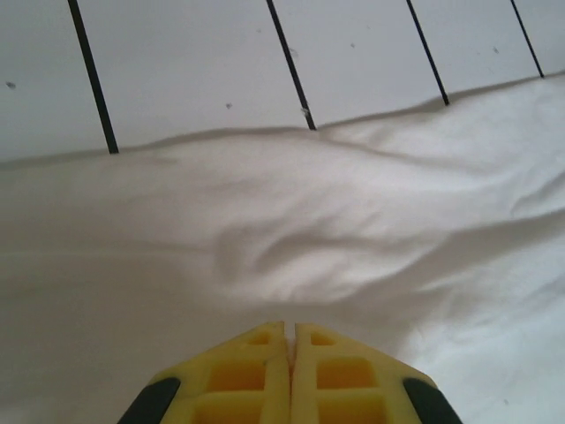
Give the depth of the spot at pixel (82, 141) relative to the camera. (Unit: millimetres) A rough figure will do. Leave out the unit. 152
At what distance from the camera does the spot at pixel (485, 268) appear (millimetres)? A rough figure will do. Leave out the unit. 207
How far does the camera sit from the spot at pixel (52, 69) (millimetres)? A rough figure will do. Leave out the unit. 154
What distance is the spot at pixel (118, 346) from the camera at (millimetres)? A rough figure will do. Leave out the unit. 142
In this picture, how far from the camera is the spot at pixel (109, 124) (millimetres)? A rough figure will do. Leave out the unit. 157
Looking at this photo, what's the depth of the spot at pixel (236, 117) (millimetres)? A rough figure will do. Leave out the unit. 177
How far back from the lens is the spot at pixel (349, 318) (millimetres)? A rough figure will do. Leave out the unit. 175
